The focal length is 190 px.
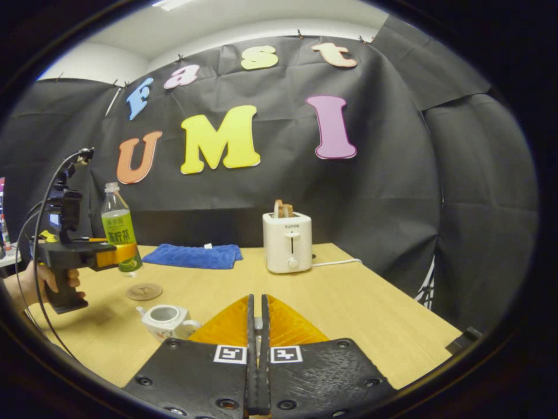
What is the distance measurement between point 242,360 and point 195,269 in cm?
55.0

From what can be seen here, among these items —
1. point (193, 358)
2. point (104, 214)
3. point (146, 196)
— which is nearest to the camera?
point (193, 358)

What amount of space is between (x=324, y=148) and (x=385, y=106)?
0.42m

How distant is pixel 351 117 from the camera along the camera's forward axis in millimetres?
680

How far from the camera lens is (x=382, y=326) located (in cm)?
21.8

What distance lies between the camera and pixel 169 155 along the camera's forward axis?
792 mm

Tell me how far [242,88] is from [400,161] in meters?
0.80

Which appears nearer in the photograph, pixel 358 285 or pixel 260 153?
pixel 358 285

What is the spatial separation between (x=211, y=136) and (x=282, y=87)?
1.392 feet

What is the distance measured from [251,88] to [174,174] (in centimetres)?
60.3

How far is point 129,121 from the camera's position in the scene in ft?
2.73

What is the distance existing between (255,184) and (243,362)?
28.81 inches

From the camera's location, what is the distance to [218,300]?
1.126 feet

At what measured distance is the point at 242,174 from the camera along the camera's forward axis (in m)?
0.76

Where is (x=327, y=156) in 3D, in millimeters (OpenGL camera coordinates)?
(191, 237, -707)

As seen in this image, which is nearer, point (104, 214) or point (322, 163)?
point (104, 214)

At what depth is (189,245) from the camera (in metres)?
0.81

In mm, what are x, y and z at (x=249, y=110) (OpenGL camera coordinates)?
(-117, 508, -746)

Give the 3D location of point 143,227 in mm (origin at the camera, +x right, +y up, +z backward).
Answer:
(-701, -91, -809)

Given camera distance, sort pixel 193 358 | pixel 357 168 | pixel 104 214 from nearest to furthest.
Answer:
pixel 193 358, pixel 104 214, pixel 357 168

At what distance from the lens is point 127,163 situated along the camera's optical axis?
2.685ft

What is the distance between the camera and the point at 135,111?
0.84 meters

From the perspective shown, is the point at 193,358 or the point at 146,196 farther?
the point at 146,196
